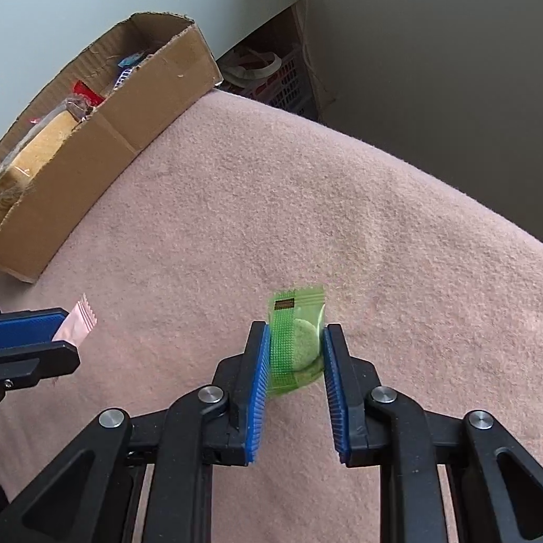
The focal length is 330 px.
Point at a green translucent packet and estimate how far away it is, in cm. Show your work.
Position in the image: (297, 311)
Edges: (295, 389), (296, 289)
Size in pixels = sqrt((296 - 295)**2 + (389 - 289)**2) = 100 px
True size ~ 4.1 cm
Distance = focal length * true size / size in pixels = 330 * 4.1 / 100 = 13.5 cm
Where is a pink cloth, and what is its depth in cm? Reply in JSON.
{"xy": [247, 202], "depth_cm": 19.1}
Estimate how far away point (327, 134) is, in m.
0.20
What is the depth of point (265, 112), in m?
0.22
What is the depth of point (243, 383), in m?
0.08
